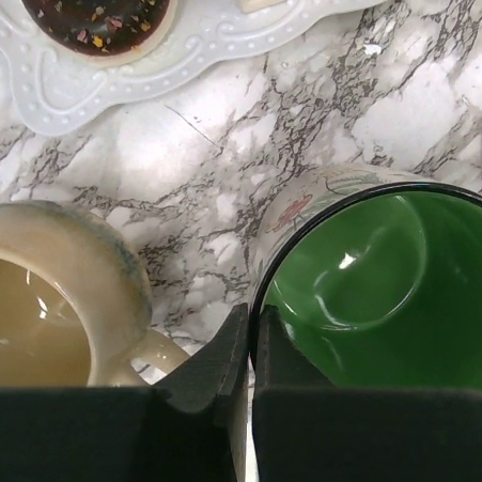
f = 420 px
The beige mug at (41, 293) remains still. In the picture, must the chocolate donut at (103, 29) travel down or up to get to it?
A: down
B: up
-> A
What's the horizontal direction, as seen in this image, that the chocolate donut at (103, 29) should be moved to line up with the gripper?
A: left
B: right
-> B
Is the beige mug at (41, 293) to the right or left of the gripper in the image?
A: left
B: right
-> A
Would the fingertips stop short of being level with the beige mug at (41, 293) if the gripper moved 1.3 inches the way it points?
A: No
B: Yes
-> B
